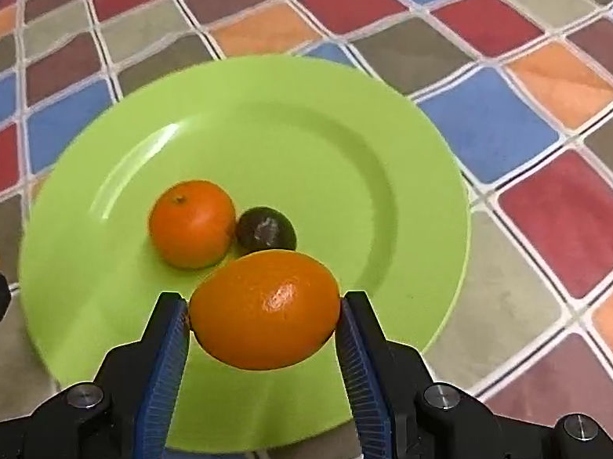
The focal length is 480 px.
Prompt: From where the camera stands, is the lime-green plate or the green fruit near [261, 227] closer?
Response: That would be the green fruit.

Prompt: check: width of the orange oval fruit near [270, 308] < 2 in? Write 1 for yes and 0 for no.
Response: 1

